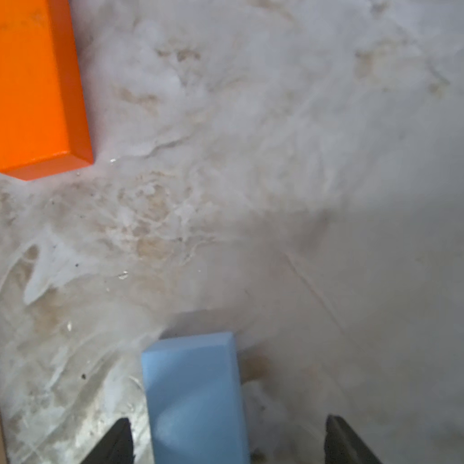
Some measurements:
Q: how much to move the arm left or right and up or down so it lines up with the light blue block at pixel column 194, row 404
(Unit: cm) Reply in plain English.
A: The horizontal and vertical correction to target the light blue block at pixel column 194, row 404 is 1.1 centimeters left and 1.1 centimeters up.
